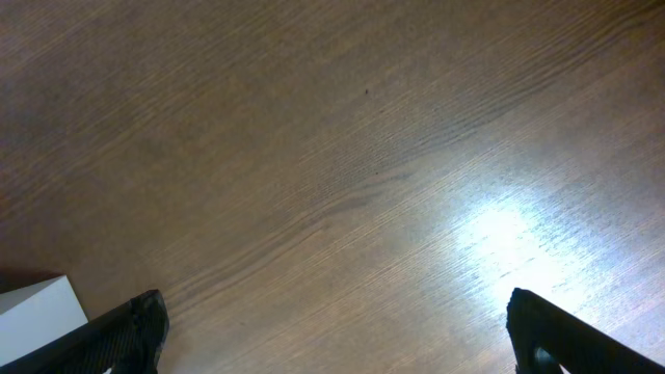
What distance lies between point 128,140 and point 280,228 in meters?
0.164

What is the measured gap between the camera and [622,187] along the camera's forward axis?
0.351 meters

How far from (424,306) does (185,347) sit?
0.839 feet

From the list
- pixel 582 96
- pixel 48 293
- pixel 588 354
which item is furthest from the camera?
pixel 582 96

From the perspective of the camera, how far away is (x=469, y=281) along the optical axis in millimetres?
358

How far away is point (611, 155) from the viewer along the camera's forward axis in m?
0.345

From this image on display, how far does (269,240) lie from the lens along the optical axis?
0.338 m

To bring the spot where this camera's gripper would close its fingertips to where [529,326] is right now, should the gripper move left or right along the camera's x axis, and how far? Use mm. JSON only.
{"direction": "right", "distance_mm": 51}

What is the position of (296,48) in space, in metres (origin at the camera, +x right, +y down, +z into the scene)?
(-0.030, -0.126, 0.310)

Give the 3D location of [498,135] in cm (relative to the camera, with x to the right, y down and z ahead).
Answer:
(16.8, -5.0, 33.4)

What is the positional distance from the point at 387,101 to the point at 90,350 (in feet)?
0.978

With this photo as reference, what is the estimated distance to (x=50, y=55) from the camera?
298mm

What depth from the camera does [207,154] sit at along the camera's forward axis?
0.320 meters

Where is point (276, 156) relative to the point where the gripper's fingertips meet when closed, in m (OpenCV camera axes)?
(-0.050, -0.063, 0.230)

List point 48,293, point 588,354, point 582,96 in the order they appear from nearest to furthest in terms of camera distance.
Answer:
1. point 588,354
2. point 48,293
3. point 582,96

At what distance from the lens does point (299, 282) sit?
1.137 ft

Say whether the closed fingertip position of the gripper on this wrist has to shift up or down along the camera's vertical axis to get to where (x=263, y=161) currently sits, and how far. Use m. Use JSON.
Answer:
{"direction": "up", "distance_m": 0.058}

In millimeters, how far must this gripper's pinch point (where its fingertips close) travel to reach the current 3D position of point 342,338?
295

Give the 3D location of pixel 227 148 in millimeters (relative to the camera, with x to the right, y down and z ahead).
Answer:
(-97, -36, 320)

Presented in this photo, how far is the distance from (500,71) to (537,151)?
3.54 inches

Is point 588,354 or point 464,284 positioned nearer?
point 588,354

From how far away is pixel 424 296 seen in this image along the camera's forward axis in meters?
0.358

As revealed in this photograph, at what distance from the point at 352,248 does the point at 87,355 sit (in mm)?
289

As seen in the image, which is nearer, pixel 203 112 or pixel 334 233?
pixel 203 112

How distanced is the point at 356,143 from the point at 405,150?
0.049 metres

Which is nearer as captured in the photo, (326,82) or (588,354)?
(588,354)

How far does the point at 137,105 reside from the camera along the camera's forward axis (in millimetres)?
309
